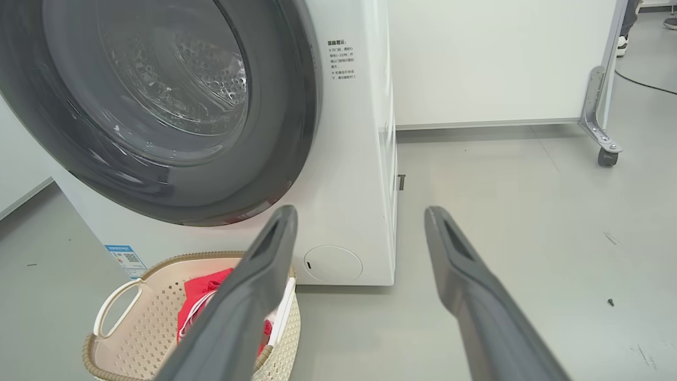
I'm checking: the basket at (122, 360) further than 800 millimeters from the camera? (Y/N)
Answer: N
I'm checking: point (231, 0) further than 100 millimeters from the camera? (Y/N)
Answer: Y
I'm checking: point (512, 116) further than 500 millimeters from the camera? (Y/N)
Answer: Y
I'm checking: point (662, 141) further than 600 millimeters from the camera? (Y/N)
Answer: Y
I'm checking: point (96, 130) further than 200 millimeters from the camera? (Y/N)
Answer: Y
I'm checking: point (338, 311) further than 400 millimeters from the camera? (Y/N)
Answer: Y
